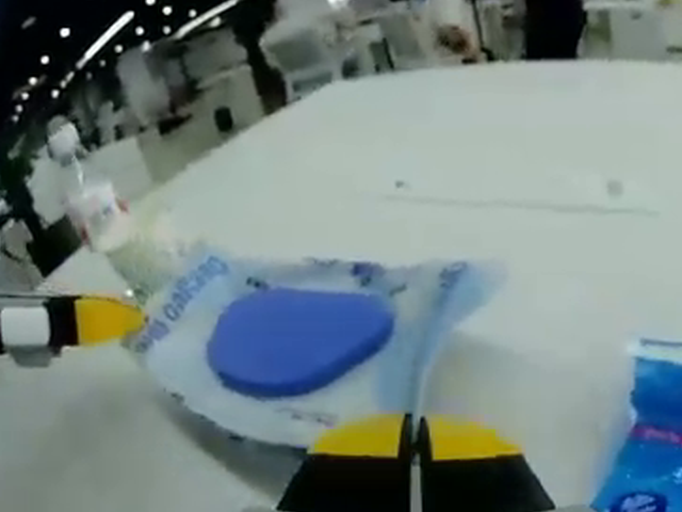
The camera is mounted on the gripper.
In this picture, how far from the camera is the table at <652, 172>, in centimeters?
26.0
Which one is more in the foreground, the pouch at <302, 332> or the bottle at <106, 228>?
pouch
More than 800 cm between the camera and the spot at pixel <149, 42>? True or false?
false
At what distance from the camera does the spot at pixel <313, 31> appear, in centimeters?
245.2
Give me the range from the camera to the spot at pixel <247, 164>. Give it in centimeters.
60.0
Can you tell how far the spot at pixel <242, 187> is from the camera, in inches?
20.4
